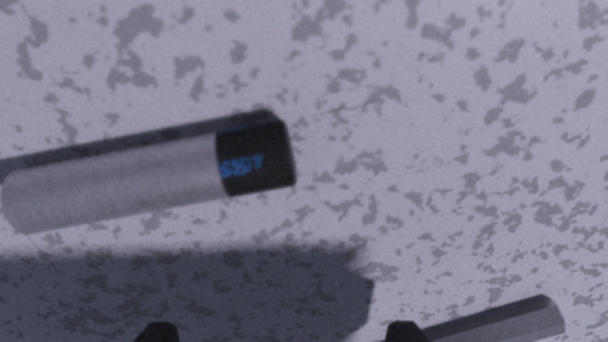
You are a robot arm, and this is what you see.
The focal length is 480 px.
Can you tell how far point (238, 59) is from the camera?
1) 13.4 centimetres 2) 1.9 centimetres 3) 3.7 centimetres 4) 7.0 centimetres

4) 7.0 centimetres

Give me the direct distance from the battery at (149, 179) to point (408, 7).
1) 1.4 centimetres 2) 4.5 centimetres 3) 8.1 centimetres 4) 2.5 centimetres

2) 4.5 centimetres

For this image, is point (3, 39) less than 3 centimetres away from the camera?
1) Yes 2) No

2) No

